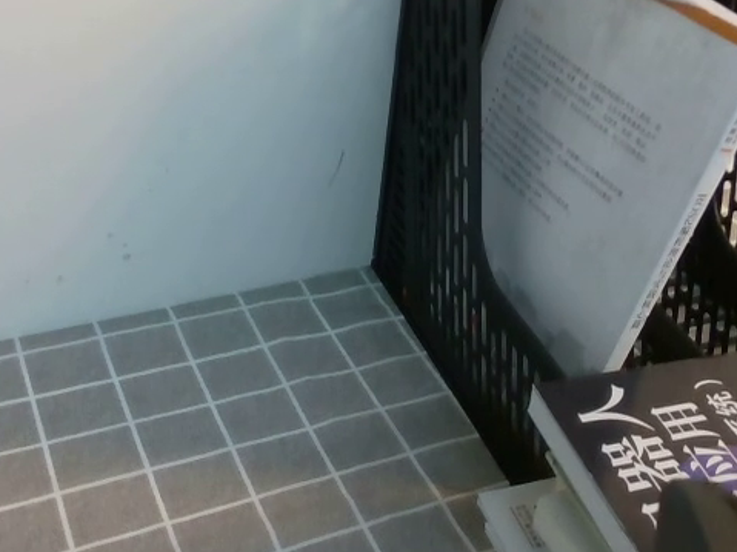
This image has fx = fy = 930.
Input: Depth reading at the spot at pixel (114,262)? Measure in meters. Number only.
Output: 0.616
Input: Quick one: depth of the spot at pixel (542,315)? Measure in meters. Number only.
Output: 0.532
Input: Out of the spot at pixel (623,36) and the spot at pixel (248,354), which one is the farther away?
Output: spot at pixel (248,354)
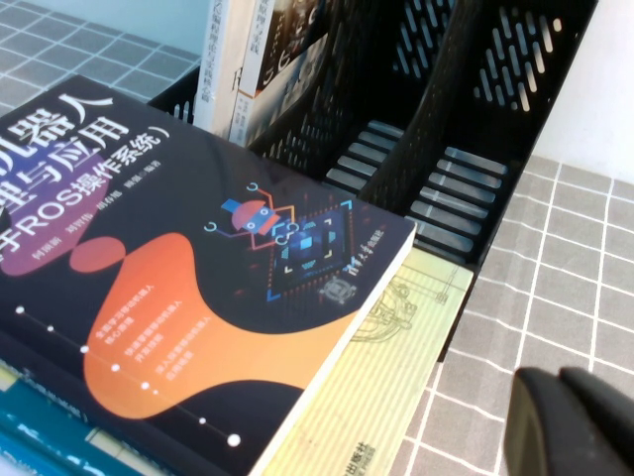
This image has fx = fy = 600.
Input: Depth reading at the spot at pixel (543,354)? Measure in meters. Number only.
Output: 0.439
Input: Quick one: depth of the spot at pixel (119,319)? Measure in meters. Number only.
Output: 0.272
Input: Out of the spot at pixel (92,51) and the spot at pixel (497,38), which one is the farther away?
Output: spot at pixel (92,51)
